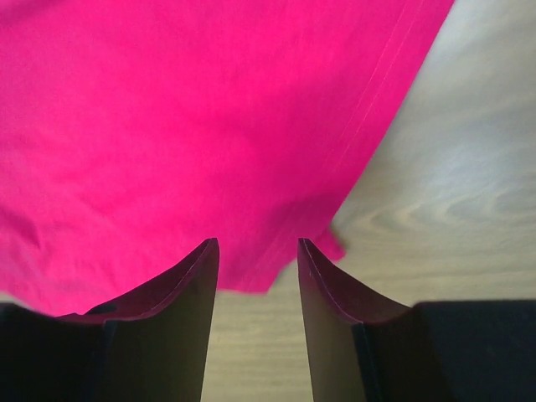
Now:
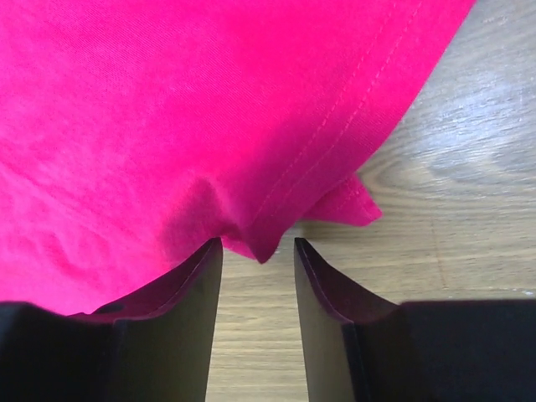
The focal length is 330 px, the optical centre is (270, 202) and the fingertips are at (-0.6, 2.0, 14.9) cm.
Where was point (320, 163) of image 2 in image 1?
[304, 217]
